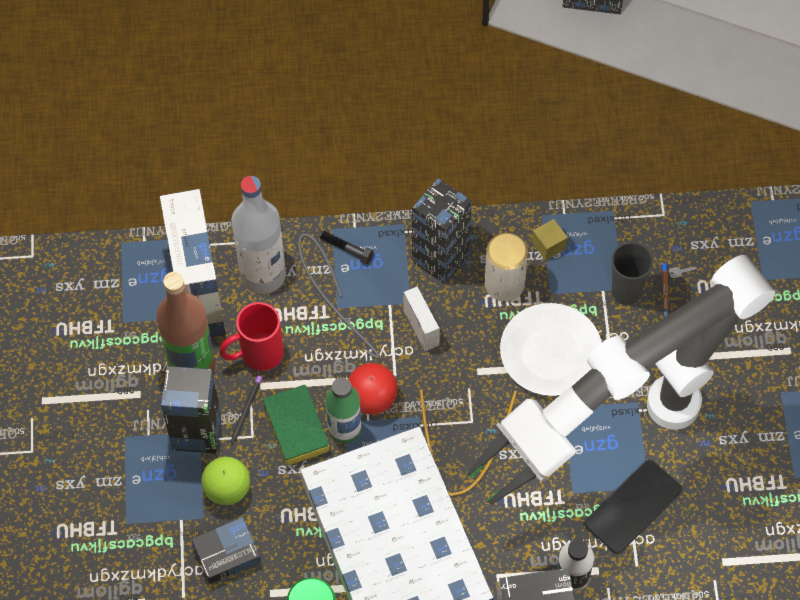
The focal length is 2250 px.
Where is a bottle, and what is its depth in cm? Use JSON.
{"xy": [258, 240], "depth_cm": 352.9}
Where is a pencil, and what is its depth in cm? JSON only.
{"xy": [665, 289], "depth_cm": 368.6}
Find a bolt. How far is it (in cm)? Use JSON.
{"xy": [348, 247], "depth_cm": 371.2}
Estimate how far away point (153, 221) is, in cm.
469.0
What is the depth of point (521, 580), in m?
3.307
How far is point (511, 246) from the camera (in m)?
3.595
